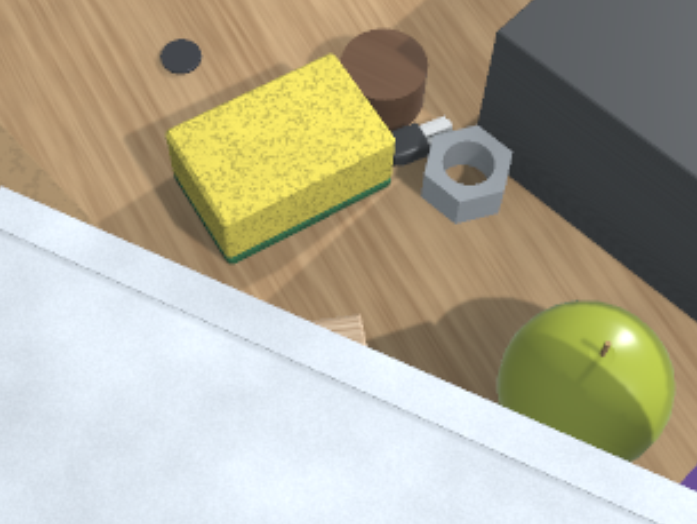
the plug seen at (x=417, y=140) distance to camera:
23.0 inches
point (x=549, y=321) distance to camera:
19.1 inches
point (x=636, y=145) distance to camera:
19.7 inches
point (x=417, y=204) distance to camera:
22.8 inches
point (x=492, y=147) distance to camera:
22.5 inches
point (x=659, y=282) distance to camera:
21.8 inches
estimated depth of point (x=241, y=213):
20.9 inches
